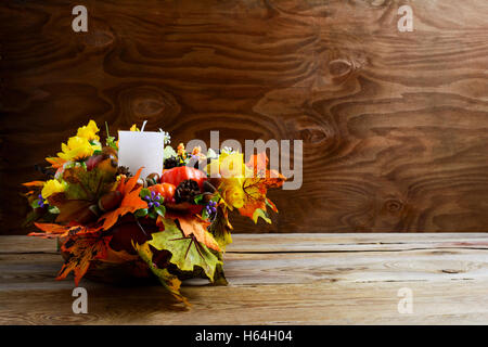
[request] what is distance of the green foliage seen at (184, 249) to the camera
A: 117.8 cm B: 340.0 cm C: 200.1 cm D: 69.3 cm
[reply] D
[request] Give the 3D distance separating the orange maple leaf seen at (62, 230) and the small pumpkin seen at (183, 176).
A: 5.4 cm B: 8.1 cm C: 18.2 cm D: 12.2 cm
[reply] C
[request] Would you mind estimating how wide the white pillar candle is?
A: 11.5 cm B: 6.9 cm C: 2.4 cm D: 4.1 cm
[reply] B
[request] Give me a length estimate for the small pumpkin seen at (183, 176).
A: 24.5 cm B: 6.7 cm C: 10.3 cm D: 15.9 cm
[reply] B
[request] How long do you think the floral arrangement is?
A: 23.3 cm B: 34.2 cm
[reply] B
